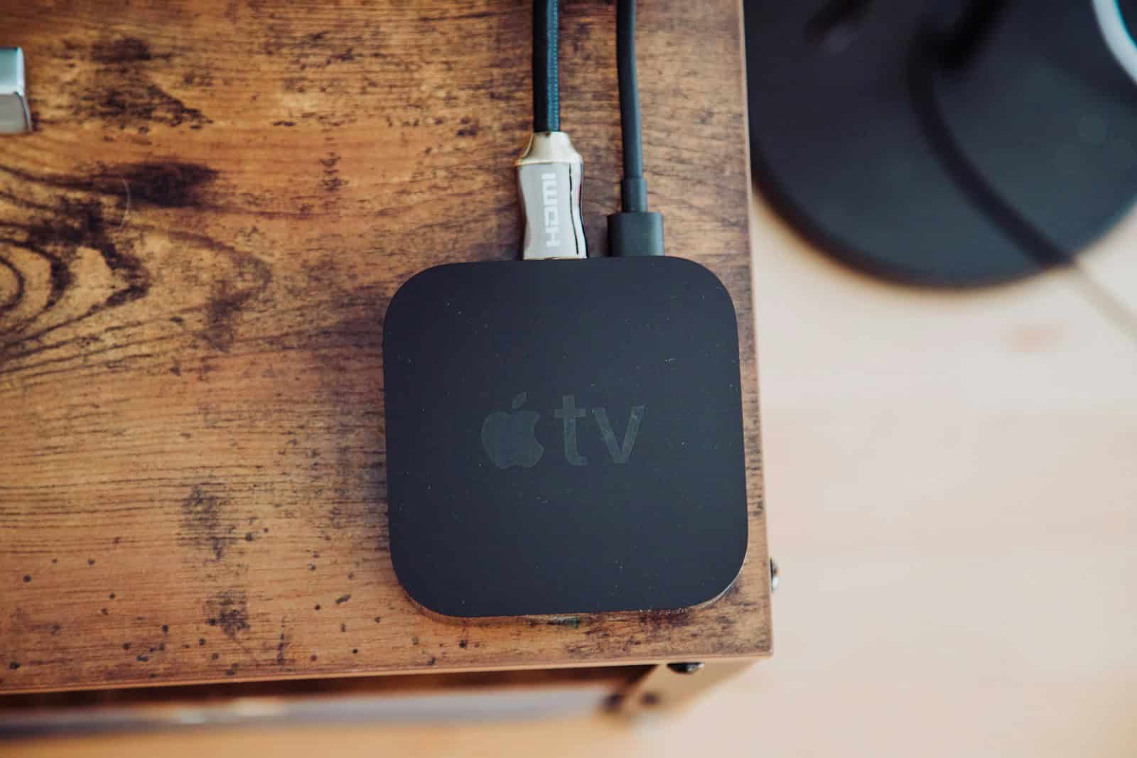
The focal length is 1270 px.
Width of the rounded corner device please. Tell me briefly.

roughly 10.1 cm

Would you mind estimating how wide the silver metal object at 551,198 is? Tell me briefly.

Close to 1.6 cm.

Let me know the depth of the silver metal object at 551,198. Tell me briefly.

35.5 cm or so.

